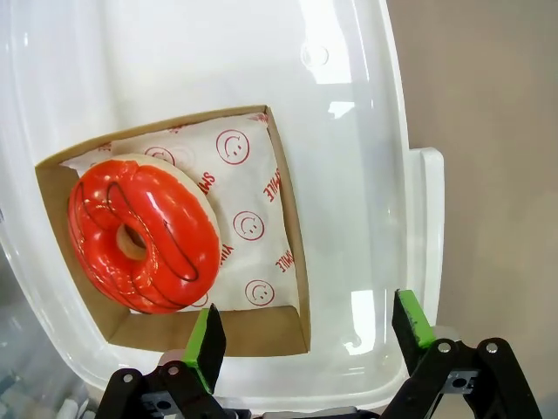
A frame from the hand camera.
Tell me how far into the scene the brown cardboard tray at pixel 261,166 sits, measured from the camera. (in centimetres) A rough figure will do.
16 centimetres.
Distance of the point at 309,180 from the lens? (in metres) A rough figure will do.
0.16 metres.
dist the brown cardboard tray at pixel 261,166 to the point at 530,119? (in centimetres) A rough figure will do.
16 centimetres.
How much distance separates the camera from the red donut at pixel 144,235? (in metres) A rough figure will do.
0.14 metres.
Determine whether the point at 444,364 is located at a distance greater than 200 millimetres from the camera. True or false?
False.
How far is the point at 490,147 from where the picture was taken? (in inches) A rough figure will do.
6 inches.
